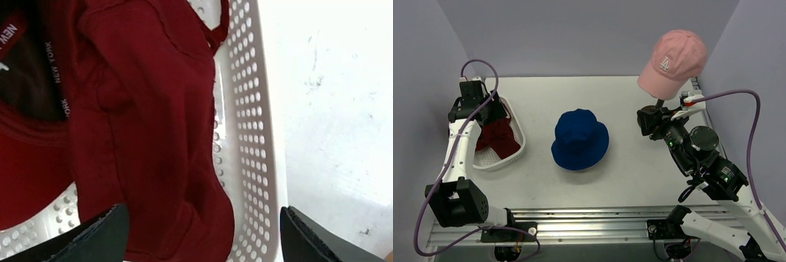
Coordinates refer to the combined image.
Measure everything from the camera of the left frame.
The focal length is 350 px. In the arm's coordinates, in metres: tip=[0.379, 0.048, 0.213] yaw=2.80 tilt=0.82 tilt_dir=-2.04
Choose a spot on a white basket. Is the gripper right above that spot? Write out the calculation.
White basket: at (256, 132)
Where the gripper would land: (195, 188)
Offset right in the image: about 0.054 m
Offset up in the image: about 0.039 m
Image right, in the arm's axes = (cos(yaw), sin(yaw)) = (cos(2.80), sin(2.80)) = (-0.942, 0.335)
Image up, in the arm's axes = (-sin(yaw), cos(yaw)) = (-0.335, -0.942)
Move = offset right * image right + offset up * image up = 0.054 * (-0.942, 0.335) + 0.039 * (-0.335, -0.942) = (-0.064, -0.019) m
Target = tip + move = (0.379, 0.048) + (-0.064, -0.019) = (0.315, 0.029) m
Distance to move = sqrt((-0.064)^2 + (-0.019)^2) = 0.067 m
Lined up (within 0.02 m)? 0.067 >= 0.02, so no
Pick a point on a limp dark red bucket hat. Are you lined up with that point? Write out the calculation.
Limp dark red bucket hat: at (148, 115)
Where the gripper would land: (195, 188)
Offset right in the image: about -0.027 m
Offset up in the image: about 0.045 m
Image right, in the arm's axes = (cos(yaw), sin(yaw)) = (cos(2.80), sin(2.80)) = (-0.942, 0.335)
Image up, in the arm's axes = (-sin(yaw), cos(yaw)) = (-0.335, -0.942)
Move = offset right * image right + offset up * image up = -0.027 * (-0.942, 0.335) + 0.045 * (-0.335, -0.942) = (0.010, -0.051) m
Target = tip + move = (0.379, 0.048) + (0.010, -0.051) = (0.389, -0.003) m
Distance to move = sqrt(0.010^2 + (-0.051)^2) = 0.052 m
Lined up (within 0.02 m)? 0.052 >= 0.02, so no
